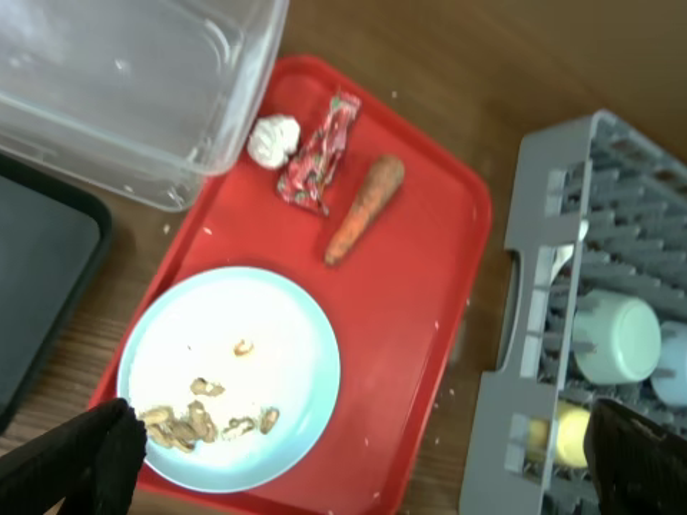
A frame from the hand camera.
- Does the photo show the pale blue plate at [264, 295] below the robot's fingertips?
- No.
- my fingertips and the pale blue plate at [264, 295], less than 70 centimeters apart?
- Yes.
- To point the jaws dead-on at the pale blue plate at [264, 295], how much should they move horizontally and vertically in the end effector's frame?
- 9.0 centimeters left, then 13.9 centimeters down.
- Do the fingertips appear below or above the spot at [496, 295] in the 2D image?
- Below.
